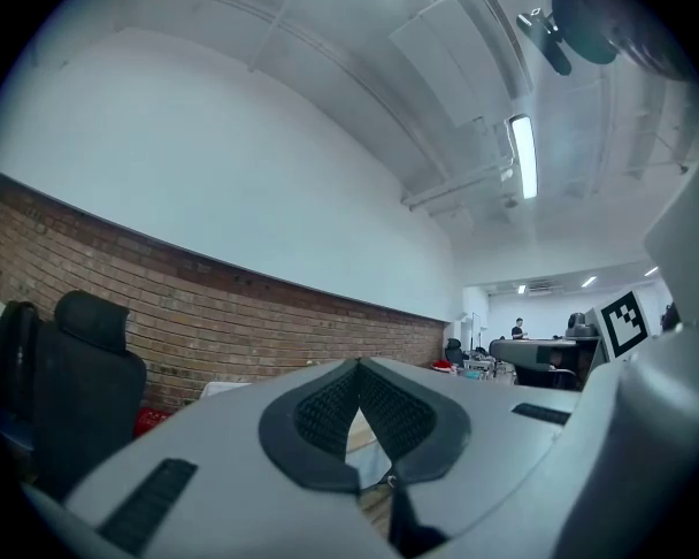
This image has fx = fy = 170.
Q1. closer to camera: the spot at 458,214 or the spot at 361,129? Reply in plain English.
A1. That's the spot at 361,129.

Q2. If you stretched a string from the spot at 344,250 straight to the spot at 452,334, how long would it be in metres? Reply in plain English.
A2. Best guess: 2.78m.

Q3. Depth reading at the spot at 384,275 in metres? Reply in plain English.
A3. Around 1.64m.

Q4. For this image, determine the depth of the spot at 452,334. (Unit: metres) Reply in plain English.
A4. The spot at 452,334 sits about 2.87m away.

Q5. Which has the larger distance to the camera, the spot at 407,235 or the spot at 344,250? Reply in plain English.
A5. The spot at 407,235.

